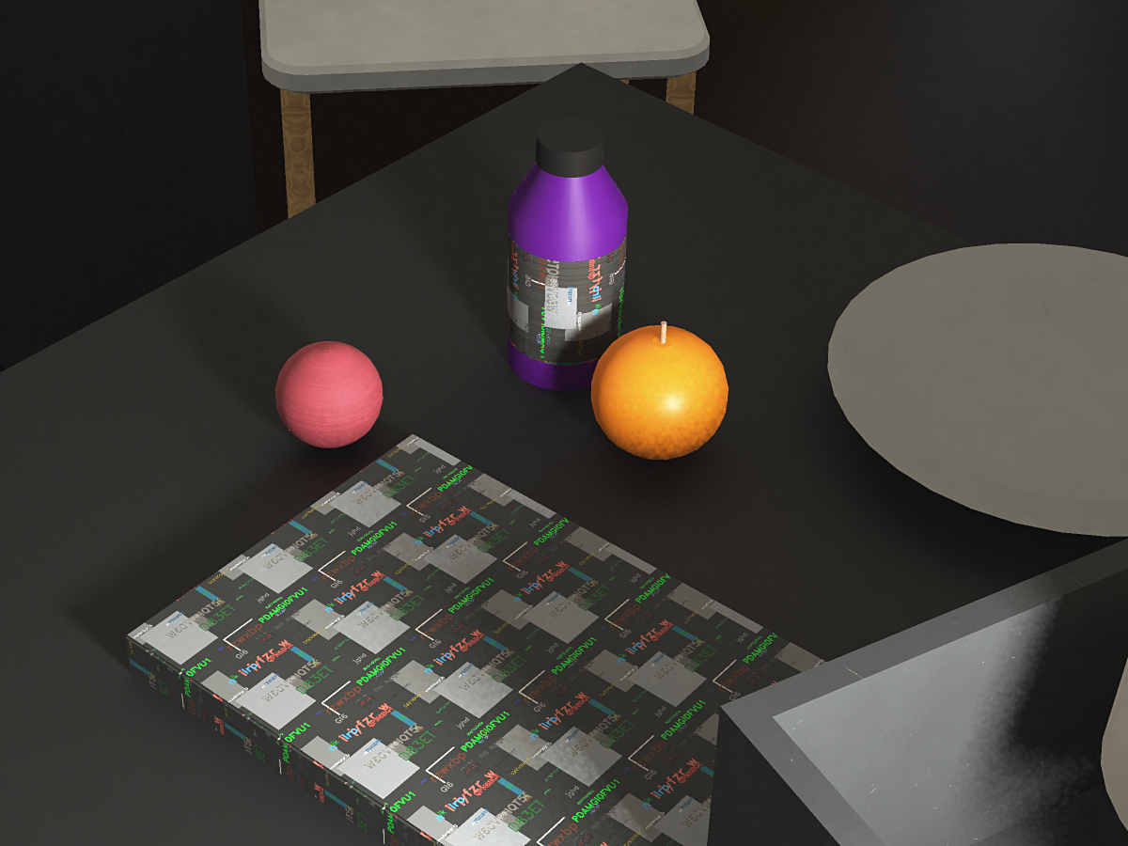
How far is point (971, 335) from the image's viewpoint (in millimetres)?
1076

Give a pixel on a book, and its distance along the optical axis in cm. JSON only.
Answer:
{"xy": [464, 665], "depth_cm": 87.1}

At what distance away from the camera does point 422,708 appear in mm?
853

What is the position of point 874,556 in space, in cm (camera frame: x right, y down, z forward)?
(13.3, 5.7, 95.7)

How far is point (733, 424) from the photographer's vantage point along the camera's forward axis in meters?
1.026

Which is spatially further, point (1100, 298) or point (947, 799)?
point (1100, 298)

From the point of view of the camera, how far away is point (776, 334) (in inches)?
42.59

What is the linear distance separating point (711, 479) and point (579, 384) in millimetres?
86

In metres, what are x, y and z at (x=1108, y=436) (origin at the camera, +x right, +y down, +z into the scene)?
(0.248, 0.006, 1.019)

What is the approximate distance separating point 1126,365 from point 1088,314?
0.037 m

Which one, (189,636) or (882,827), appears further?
(189,636)

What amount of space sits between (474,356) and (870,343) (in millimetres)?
187

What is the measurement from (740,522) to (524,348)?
138mm

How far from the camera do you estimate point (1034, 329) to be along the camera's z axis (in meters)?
1.082

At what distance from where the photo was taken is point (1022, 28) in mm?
3190

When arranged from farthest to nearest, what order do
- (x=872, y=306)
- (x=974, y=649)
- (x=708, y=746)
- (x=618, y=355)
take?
(x=872, y=306) > (x=618, y=355) > (x=708, y=746) > (x=974, y=649)

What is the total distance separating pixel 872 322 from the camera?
41.67 inches

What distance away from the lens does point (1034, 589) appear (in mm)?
765

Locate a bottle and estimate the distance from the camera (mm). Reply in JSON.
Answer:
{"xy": [565, 258], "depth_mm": 997}
